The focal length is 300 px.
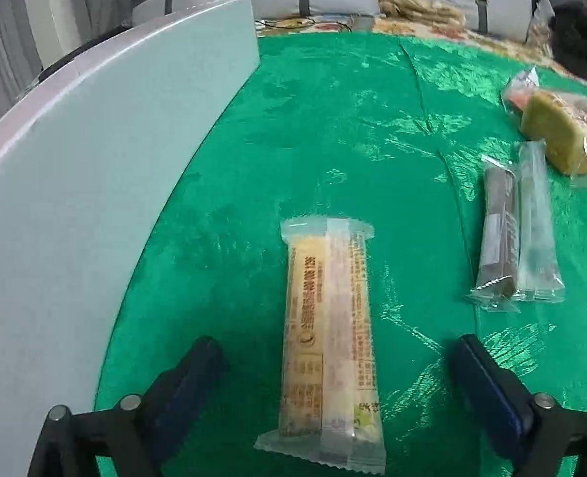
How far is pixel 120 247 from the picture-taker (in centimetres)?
13.8

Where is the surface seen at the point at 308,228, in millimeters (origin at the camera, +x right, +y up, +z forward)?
(6, 4, 134)

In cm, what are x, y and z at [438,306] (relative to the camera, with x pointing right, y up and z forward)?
(6.3, -2.9, 11.6)

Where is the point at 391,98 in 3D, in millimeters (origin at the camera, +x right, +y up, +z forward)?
(85, 129, 240)

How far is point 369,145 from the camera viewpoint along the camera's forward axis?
0.634 ft

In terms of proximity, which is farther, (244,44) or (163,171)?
(244,44)

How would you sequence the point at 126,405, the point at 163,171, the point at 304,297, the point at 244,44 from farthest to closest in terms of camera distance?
the point at 244,44
the point at 163,171
the point at 304,297
the point at 126,405

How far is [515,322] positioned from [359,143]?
0.491 ft

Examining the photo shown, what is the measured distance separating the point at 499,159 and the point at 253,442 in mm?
230

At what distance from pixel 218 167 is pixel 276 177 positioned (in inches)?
1.80

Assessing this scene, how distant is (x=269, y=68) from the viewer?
321 mm

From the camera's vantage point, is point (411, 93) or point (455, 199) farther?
point (411, 93)

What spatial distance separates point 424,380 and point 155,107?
0.655ft

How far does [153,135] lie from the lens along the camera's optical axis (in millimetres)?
159

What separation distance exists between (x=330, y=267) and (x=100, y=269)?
10.9 cm

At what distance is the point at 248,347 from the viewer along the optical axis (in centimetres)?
11.8

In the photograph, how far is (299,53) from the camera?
0.353m

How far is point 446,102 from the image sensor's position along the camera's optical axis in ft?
0.765

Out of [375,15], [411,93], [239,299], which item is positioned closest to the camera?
[239,299]

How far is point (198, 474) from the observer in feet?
0.277

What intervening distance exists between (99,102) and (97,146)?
0.021 m

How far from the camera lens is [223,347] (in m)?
0.119
